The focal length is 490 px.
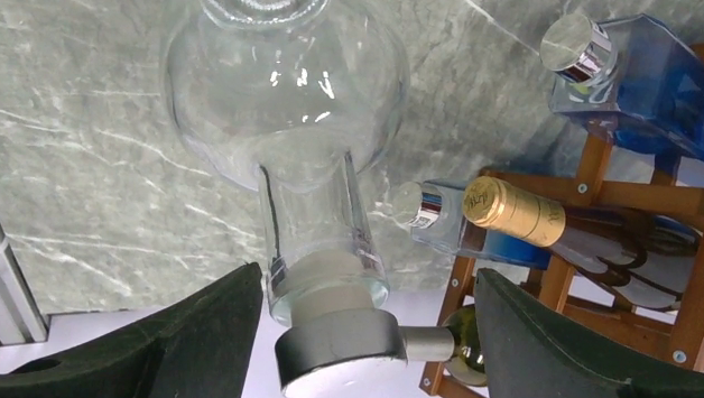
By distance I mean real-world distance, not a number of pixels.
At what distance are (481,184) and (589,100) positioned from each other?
0.090 metres

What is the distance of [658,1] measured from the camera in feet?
1.149

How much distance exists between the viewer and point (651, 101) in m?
0.282

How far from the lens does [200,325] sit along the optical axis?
103mm

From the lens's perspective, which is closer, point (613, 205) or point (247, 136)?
point (247, 136)

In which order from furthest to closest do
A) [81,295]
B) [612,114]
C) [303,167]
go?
[81,295]
[612,114]
[303,167]

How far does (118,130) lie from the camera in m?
0.353

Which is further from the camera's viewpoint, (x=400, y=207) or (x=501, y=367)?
(x=400, y=207)

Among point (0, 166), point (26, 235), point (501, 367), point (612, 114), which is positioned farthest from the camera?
point (26, 235)

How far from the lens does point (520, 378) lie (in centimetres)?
9.3

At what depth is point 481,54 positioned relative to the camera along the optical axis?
35.9 centimetres

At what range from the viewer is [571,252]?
0.306m

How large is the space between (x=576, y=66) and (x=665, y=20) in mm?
165

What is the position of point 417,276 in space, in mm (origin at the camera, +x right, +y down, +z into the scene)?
(87, 102, 635)

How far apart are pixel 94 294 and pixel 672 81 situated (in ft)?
1.782

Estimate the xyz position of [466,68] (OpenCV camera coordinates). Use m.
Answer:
(0.088, -0.099, 0.369)

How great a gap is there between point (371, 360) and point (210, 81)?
0.333ft

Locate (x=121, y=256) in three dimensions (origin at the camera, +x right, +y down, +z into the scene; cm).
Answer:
(-21.7, 5.4, 47.1)

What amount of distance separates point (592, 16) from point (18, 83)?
388 mm

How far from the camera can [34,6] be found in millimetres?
275

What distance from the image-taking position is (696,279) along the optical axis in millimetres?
296

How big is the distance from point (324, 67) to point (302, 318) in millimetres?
83

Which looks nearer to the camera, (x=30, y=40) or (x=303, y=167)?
(x=303, y=167)
